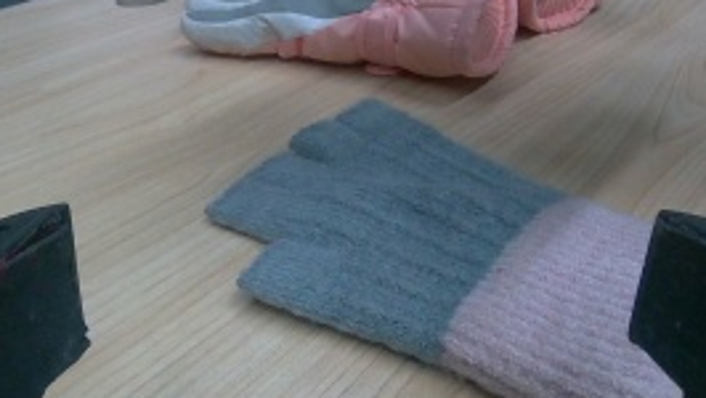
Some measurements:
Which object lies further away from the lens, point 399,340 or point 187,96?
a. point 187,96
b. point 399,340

a.

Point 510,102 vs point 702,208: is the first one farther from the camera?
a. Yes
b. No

a.

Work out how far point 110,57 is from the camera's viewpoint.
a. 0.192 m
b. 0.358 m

b.

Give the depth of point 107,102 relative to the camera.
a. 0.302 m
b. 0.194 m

a.

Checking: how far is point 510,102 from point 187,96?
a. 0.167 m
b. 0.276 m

a.

